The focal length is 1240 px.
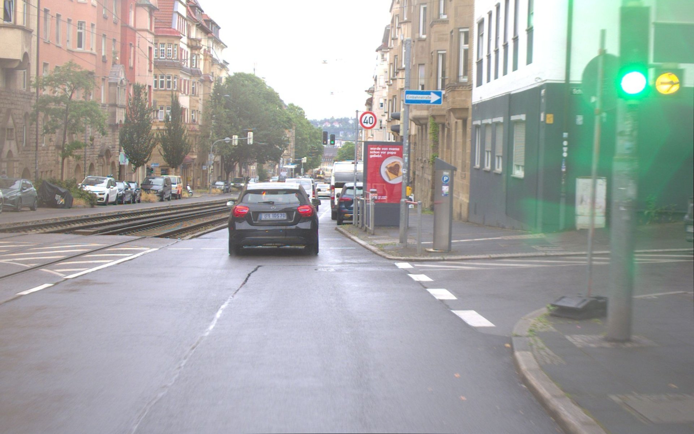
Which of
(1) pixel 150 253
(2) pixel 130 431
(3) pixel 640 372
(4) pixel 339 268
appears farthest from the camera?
(1) pixel 150 253

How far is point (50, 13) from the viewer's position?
74.3 m

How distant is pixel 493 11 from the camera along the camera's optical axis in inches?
1597

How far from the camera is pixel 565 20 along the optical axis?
2649 cm

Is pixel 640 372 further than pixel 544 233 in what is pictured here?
No

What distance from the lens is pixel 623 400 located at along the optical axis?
8.49m

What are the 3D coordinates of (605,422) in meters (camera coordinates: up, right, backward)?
(-1.30, 1.62, -7.71)

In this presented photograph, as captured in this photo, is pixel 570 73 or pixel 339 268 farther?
pixel 570 73

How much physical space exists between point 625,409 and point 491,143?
109ft

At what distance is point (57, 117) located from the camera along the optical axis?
77.5 metres

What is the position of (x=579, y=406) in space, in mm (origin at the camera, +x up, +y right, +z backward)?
(-1284, 1567, -8247)

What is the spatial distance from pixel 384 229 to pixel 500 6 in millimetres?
9979

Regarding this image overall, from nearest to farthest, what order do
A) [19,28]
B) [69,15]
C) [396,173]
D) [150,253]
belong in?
1. [150,253]
2. [396,173]
3. [19,28]
4. [69,15]

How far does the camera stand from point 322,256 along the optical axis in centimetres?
2324

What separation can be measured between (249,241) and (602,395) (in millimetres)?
15204

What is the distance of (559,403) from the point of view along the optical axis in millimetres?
8425

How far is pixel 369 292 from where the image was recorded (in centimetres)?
1680

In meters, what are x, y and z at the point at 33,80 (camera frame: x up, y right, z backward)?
(7.48, -17.76, -70.77)

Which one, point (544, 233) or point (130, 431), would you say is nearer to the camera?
point (130, 431)

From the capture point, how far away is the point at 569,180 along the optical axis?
87.5 ft

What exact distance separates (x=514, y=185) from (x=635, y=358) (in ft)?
75.9

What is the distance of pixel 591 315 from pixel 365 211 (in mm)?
27105

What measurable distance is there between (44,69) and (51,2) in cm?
436
